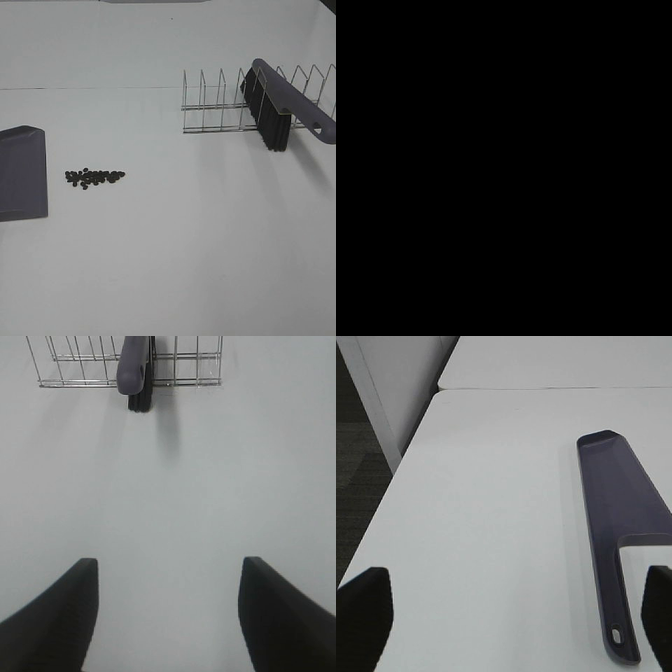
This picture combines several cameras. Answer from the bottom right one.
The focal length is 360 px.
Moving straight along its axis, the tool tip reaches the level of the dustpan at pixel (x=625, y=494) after 14 inches.
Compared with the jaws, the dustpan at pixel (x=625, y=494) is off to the right.
